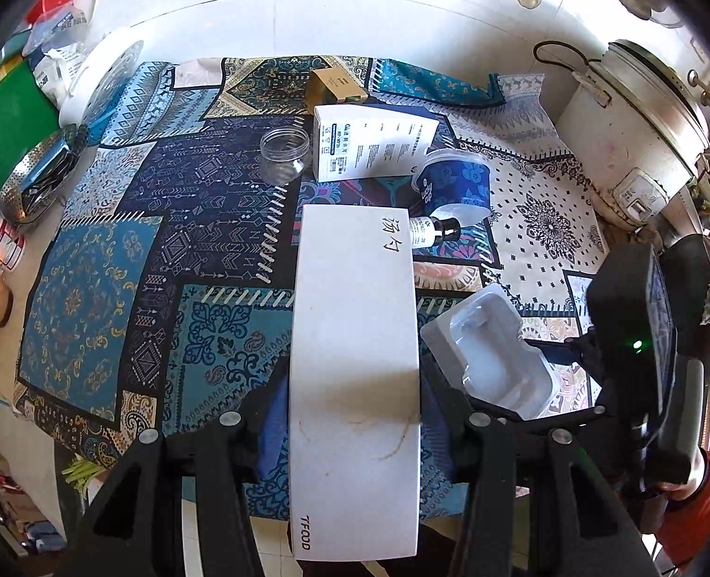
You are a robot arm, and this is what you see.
Operator: Less than 4.5cm from the camera: is that where the point at (453, 477) is? (yes/no)
Robot: no
Operator: depth of the point at (331, 78)
(Unit: cm) Leave out the unit.
Robot: 27.9
Operator: I'm wondering how far the point at (453, 477) is from the point at (470, 199). (Unit: cm) Leave out the unit.
Robot: 21.0
